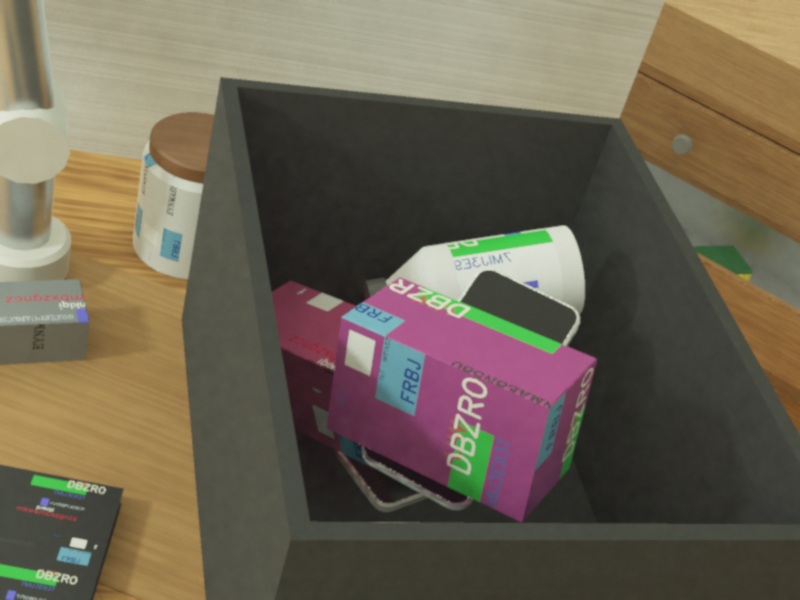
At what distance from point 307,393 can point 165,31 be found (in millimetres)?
509

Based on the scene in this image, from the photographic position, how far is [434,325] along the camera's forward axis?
72.3cm

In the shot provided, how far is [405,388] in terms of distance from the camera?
714mm

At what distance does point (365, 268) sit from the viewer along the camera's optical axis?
99.5 cm

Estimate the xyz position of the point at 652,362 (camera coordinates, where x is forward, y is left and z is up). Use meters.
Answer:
(0.868, -0.171, -0.042)

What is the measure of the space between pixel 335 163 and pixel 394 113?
0.057 meters

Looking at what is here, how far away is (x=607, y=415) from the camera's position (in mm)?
929

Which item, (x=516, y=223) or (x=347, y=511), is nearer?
(x=347, y=511)

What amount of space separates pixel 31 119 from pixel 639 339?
17.67 inches

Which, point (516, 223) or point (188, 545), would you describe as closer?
point (188, 545)

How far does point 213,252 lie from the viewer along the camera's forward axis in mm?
859

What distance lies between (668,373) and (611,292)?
106mm

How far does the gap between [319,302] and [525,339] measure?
22.9 centimetres

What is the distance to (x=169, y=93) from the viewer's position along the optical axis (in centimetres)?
127.5

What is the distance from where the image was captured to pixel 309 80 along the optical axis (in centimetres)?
127.8

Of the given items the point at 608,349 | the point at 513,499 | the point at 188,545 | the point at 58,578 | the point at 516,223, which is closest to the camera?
the point at 513,499

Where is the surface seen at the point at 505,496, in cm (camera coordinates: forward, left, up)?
(70.5, -5.8, -10.8)

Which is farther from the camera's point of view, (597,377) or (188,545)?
(597,377)

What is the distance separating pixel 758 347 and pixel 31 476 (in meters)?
1.115

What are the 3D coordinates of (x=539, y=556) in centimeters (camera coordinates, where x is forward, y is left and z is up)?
(62.1, -6.8, -12.4)

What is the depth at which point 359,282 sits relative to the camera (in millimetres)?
1003

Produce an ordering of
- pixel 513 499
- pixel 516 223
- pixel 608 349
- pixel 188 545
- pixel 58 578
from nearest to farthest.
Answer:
pixel 513 499, pixel 58 578, pixel 188 545, pixel 608 349, pixel 516 223

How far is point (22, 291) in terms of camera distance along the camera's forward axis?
93.3 cm
